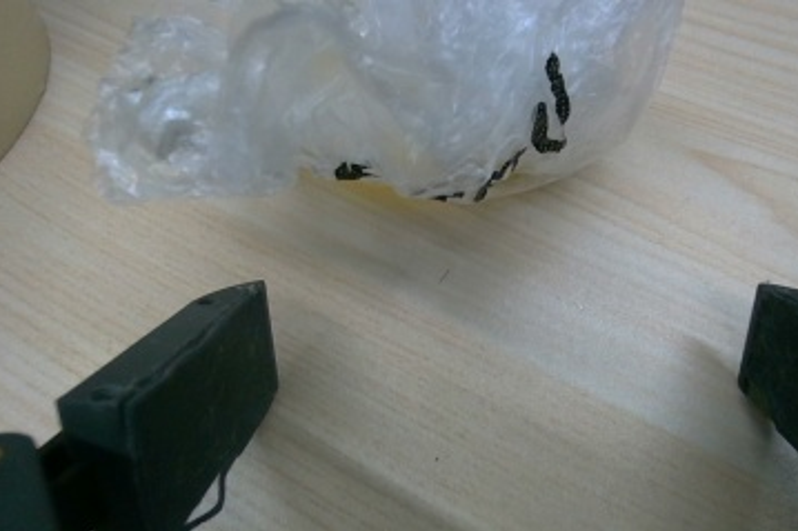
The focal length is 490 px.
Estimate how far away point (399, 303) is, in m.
0.107
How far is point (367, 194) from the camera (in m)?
0.120
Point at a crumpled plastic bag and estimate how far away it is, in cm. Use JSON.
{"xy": [414, 94], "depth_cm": 7.4}
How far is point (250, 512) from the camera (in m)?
0.089
